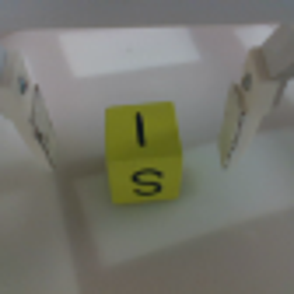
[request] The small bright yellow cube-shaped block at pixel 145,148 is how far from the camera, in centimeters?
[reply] 15.7 cm
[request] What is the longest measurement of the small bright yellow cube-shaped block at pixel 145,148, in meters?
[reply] 0.044 m
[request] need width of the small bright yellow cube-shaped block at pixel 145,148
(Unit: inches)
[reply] 1.2 in
